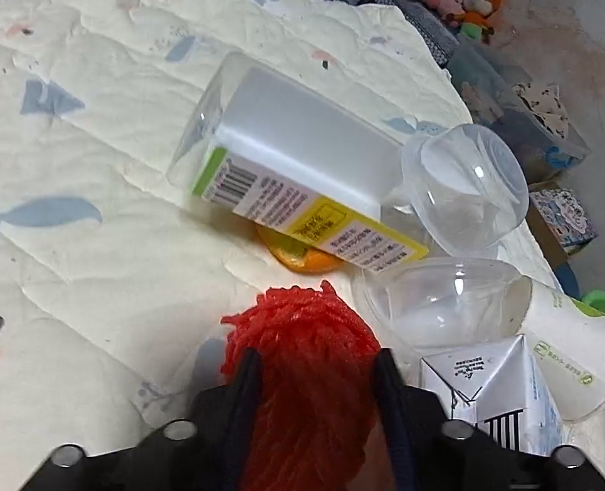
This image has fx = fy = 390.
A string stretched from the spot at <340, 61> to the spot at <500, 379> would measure 318 millimeters.
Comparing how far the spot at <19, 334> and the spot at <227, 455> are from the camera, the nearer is the spot at <227, 455>.
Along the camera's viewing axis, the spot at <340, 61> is 337 millimeters out.
